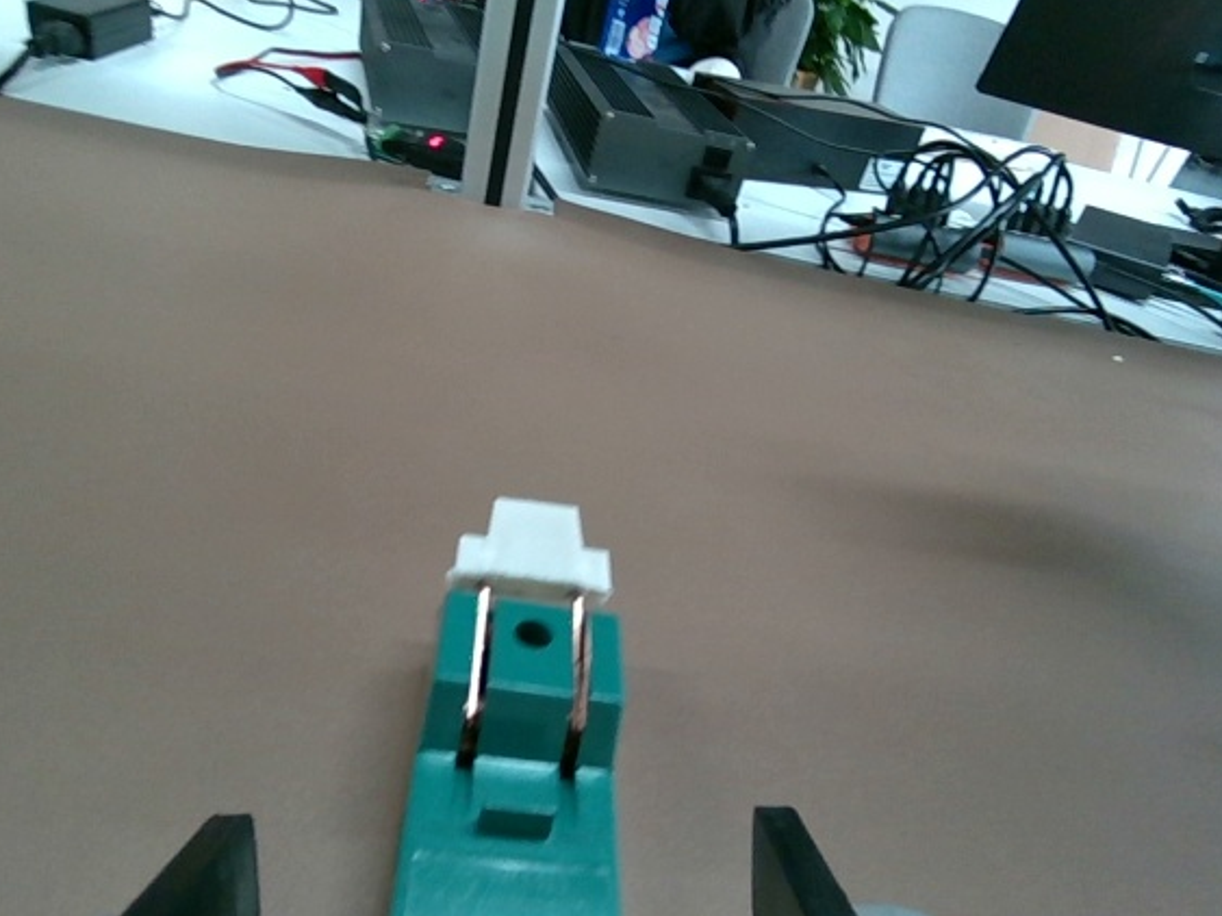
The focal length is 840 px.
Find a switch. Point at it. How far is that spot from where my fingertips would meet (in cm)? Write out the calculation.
Where the fingertips would meet: at (509, 828), depth ~ 16.4 cm
Switch: at (513, 871), depth ~ 15.4 cm
Forward = object depth - fingertip depth = 15.4 - 16.4 = -1.0 cm
Right of the fingertips ~ 0.1 cm
Down from the fingertips ~ 0.4 cm
Total distance = sqrt(forward**2 + right**2 + down**2) = sqrt((-1.0)**2 + 0.1**2 + 0.4**2) = 1.1 cm
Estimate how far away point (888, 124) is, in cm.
72.2
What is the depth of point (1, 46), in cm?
57.1
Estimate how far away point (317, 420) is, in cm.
30.8
